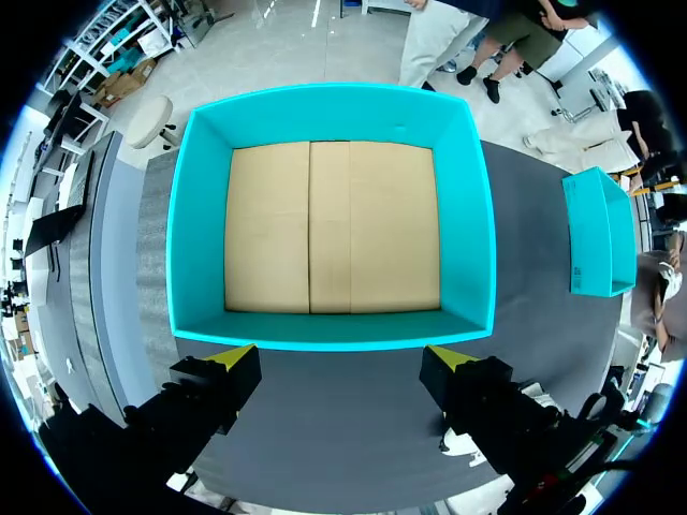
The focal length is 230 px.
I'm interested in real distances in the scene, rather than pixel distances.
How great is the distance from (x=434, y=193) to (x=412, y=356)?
0.908ft

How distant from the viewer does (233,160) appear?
1.119 ft

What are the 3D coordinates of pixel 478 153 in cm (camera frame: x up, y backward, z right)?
(12.8, -21.0, 16.0)

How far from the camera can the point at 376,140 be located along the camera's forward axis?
0.34 meters

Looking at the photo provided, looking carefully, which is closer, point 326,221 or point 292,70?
point 326,221

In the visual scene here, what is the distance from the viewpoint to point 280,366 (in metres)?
0.35

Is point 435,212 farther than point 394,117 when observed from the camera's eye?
Yes

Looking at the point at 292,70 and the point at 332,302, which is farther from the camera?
the point at 292,70

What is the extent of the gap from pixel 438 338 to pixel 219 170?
385 millimetres

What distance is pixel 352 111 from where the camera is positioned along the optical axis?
0.854 feet

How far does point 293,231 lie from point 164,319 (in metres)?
0.33

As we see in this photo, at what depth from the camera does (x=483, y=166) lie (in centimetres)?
20.9

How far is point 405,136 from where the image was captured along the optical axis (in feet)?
1.05

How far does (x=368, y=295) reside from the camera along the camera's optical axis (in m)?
0.34

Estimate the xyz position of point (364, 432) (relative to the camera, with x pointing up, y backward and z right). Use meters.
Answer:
(-0.327, -0.346, 0.043)

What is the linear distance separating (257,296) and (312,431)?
28.2cm

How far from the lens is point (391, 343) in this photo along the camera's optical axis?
0.21m
